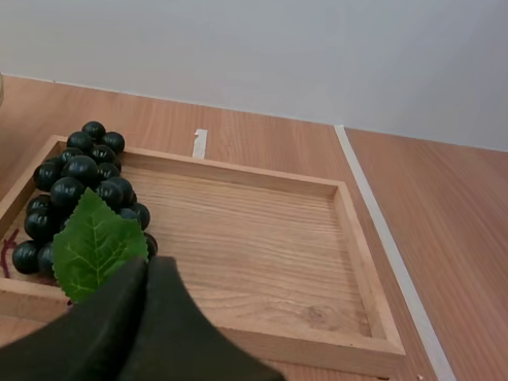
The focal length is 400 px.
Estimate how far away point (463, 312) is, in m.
0.28
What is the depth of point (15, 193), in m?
0.29
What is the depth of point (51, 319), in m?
0.23
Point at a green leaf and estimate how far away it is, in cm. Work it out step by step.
Pixel: (97, 242)
Edges: (67, 296), (121, 217)
Apparent size = √((121 - 67)² + (296 - 217)²) = 96 px
Real size ≈ 5.0 cm
Distance = focal length × real size / apparent size = 400 × 5.0 / 96 = 20.8 cm
